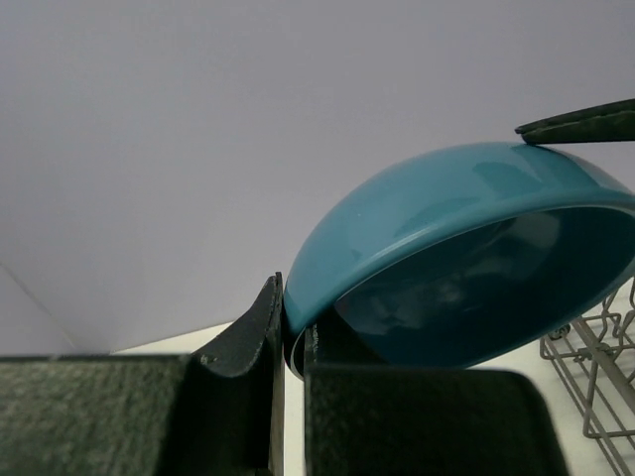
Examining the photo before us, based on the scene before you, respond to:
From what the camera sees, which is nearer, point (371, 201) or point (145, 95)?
point (371, 201)

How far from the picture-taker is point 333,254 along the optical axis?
4.07 inches

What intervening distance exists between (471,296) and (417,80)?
15.83 inches

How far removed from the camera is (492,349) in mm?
166

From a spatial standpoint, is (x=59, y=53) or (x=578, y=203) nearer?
(x=578, y=203)

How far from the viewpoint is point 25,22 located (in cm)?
44.2

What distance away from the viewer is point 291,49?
470 millimetres

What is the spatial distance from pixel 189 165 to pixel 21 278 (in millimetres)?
361

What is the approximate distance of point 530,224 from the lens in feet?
0.49

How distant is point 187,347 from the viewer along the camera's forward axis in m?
0.68

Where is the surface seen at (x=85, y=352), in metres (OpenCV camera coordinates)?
(-0.437, 0.213, 0.729)

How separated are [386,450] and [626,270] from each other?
13.7 cm

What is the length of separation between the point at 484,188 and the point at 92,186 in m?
0.59

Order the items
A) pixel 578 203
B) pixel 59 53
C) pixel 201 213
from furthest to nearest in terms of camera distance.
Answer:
pixel 201 213 > pixel 59 53 > pixel 578 203

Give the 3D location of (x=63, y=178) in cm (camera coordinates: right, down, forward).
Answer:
(-35.6, -8.8, 54.3)

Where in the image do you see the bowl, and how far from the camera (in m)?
(427, 208), 0.091 m

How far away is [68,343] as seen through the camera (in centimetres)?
70.4

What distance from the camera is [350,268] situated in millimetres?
95
